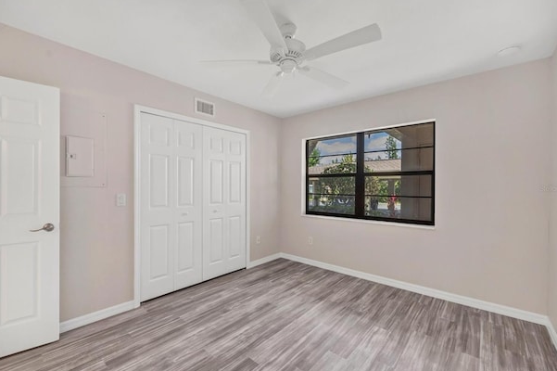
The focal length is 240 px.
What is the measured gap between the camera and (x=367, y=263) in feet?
11.6

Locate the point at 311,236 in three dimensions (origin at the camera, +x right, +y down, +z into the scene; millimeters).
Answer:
(586, 913, 4210)

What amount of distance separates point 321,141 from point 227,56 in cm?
238

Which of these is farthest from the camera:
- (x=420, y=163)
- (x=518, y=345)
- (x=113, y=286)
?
(x=420, y=163)

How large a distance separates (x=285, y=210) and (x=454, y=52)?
3.26m

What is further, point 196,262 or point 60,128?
point 196,262

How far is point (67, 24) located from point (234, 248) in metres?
3.15

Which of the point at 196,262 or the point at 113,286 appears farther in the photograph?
the point at 196,262

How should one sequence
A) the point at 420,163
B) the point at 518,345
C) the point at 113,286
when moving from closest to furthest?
the point at 518,345
the point at 113,286
the point at 420,163

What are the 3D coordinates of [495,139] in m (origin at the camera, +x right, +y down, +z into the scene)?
(2.37, -0.50, 2.64)

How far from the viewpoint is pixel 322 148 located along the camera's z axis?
434 cm

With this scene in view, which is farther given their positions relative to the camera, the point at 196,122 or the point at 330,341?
the point at 196,122

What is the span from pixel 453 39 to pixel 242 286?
11.6ft

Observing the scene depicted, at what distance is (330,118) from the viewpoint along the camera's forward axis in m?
4.00

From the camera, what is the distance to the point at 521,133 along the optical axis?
2.51m

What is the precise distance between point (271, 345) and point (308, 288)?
4.08ft

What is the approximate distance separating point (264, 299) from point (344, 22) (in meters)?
2.94

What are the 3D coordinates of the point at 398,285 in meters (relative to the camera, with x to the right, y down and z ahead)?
(1.64, 1.36, 3.24)

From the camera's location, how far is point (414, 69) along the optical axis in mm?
2655

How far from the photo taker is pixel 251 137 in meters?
4.10

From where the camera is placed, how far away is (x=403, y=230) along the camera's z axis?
324 centimetres

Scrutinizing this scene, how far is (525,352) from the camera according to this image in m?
1.99

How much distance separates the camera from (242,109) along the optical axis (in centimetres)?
393
